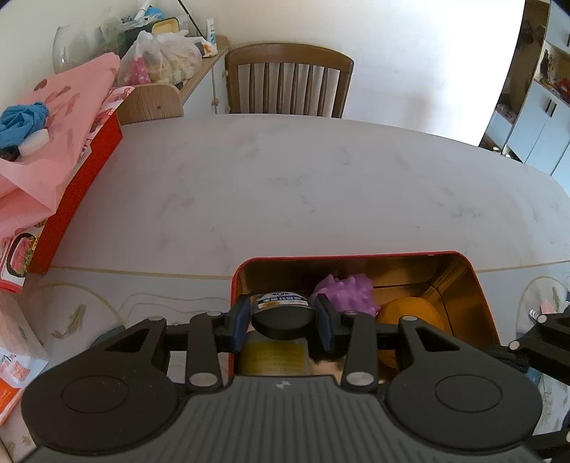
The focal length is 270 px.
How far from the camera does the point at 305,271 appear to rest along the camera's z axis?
0.181 meters

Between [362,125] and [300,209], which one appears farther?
[362,125]

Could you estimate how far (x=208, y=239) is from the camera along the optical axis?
25.5 cm

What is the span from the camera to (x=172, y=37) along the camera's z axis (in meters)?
0.420

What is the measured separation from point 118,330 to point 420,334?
223 millimetres

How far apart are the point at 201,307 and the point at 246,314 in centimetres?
9.8

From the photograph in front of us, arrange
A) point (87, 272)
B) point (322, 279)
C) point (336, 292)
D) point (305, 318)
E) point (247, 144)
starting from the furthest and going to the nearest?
1. point (247, 144)
2. point (87, 272)
3. point (322, 279)
4. point (336, 292)
5. point (305, 318)

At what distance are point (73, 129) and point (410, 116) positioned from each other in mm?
1230

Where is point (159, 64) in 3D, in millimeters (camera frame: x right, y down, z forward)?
(-239, -338, 399)

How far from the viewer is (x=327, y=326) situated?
0.108 metres

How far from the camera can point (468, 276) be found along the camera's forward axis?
0.563 ft

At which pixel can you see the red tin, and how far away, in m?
(474, 282), 0.165 m

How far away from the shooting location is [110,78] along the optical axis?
0.817 feet

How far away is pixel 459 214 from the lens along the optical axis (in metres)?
0.297

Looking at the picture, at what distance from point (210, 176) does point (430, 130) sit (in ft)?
3.879

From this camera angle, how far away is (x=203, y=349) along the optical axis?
0.250 feet

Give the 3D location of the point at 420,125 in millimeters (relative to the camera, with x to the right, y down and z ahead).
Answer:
(649, -524, 1048)

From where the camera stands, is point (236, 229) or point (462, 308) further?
point (236, 229)

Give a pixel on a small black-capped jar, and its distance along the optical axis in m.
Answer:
(281, 313), 0.139 m
